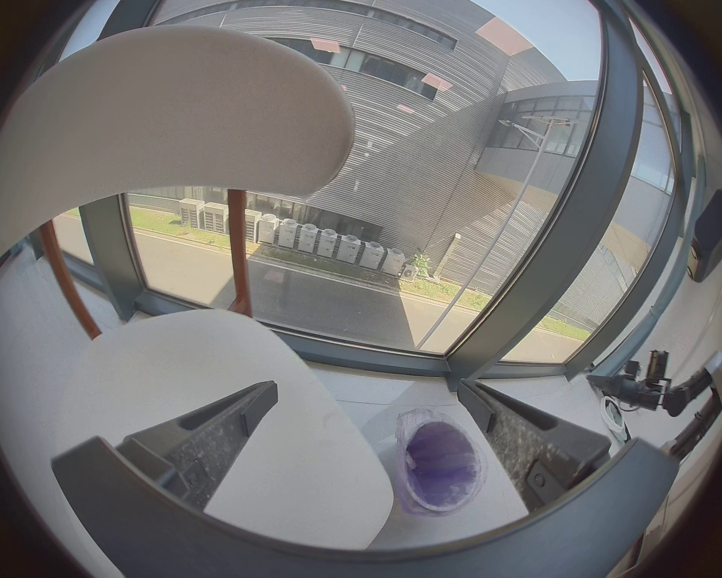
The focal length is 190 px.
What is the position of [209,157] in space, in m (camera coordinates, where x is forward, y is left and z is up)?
(0.149, 0.160, 0.140)

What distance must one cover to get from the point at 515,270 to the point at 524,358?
2.636 feet

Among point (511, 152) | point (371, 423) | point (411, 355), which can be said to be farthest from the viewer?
point (411, 355)

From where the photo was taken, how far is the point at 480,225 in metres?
0.498

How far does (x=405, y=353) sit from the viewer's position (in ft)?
2.576

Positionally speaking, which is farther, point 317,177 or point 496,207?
point 496,207

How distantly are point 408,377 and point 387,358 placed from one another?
130 millimetres

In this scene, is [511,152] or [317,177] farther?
[511,152]

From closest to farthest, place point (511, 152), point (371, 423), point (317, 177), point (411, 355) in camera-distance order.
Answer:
point (317, 177)
point (511, 152)
point (371, 423)
point (411, 355)

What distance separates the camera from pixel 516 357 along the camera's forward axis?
0.928 m

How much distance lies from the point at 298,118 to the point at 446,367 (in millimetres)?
923

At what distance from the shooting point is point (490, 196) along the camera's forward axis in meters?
0.447

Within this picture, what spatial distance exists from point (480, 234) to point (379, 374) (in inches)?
23.94

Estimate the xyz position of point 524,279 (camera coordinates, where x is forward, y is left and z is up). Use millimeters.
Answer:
(508, -522, 33)

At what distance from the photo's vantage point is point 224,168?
0.163 metres

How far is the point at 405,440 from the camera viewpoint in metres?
0.325

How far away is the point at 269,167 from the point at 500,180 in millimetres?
556

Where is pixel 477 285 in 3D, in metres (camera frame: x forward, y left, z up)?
(0.617, -0.404, 0.015)

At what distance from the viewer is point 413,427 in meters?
0.356

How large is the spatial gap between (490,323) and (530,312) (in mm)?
160

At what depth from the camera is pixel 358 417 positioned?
1.873ft

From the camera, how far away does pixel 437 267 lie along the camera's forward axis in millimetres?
584
